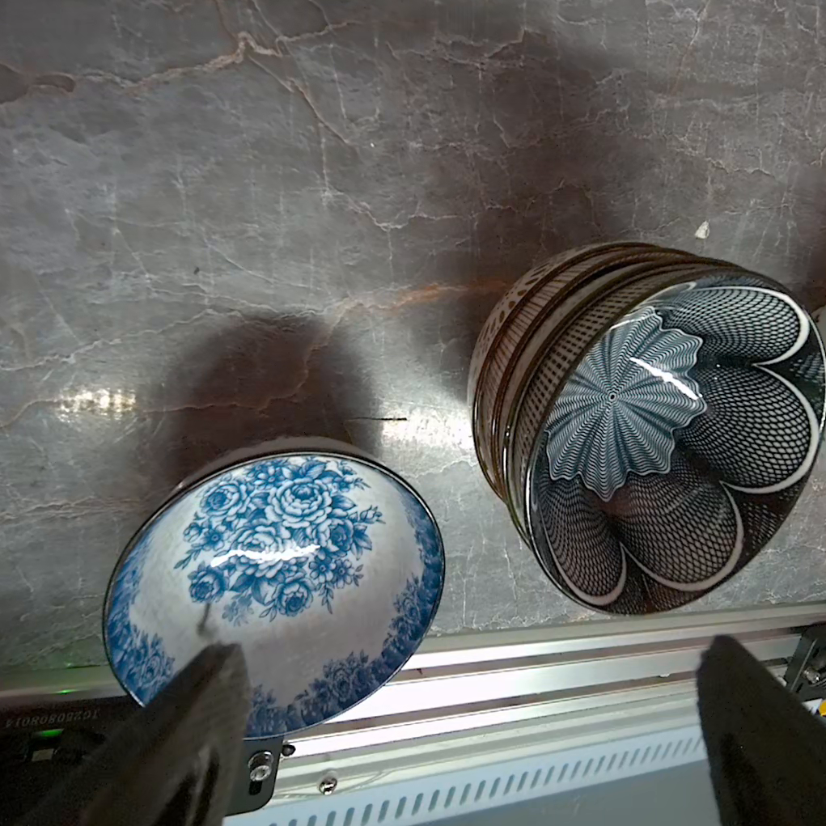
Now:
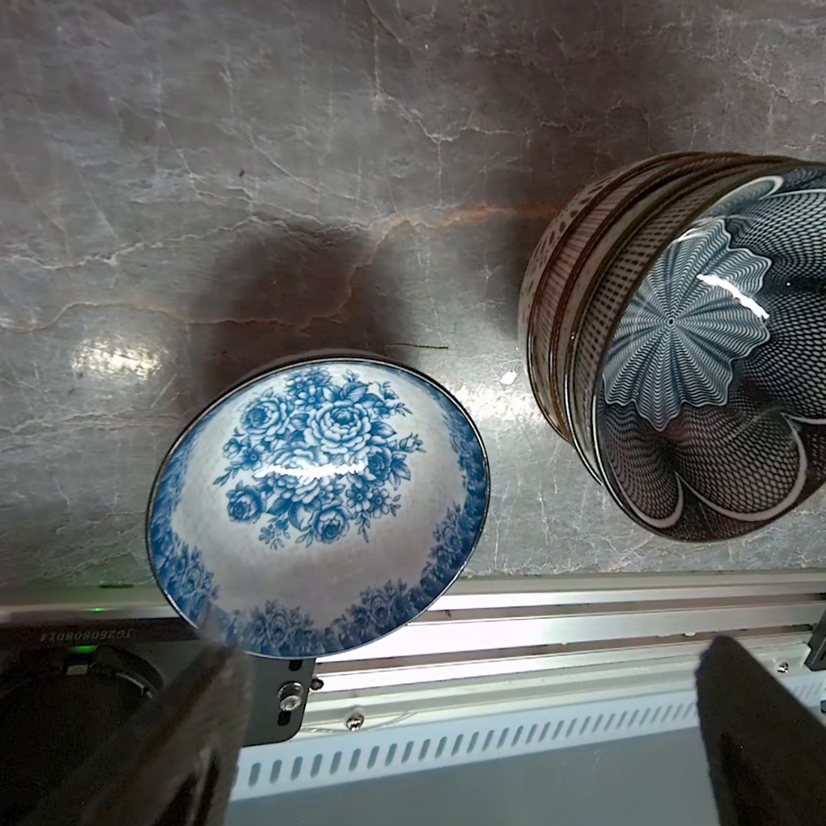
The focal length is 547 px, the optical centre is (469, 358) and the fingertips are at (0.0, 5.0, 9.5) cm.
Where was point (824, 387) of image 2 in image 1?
[757, 457]
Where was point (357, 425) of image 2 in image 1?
[317, 499]
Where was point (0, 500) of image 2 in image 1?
out of view
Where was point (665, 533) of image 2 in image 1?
[606, 609]
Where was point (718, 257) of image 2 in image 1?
[653, 337]
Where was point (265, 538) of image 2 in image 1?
[228, 616]
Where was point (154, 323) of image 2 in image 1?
[113, 414]
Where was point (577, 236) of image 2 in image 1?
[515, 325]
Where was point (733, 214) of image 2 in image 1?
[660, 304]
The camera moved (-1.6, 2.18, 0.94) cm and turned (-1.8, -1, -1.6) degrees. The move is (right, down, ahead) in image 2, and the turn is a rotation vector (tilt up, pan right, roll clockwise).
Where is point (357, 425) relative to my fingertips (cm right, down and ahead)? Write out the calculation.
In image 1: (317, 499)
Lens distortion: small, but non-square pixels can throw off triangulation
Estimated depth ~ 23.2 cm
Right of the camera ~ -4.8 cm
Down from the camera ~ 2.7 cm
Offset = (right, down, depth) - fingertips = (-4.8, 2.7, 23.2) - (0.0, 5.0, 9.5) = (-4.8, -2.3, 13.7) cm
Between the fingers? no
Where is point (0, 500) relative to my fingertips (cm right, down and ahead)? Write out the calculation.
In image 1: out of view, so can't triangulate
Estimated depth ~ 20.5 cm
Right of the camera ~ -17.6 cm
Down from the camera ~ 5.0 cm
Offset = (right, down, depth) - fingertips = (-17.6, 5.0, 20.5) - (0.0, 5.0, 9.5) = (-17.6, 0.0, 11.0) cm
Between the fingers? no
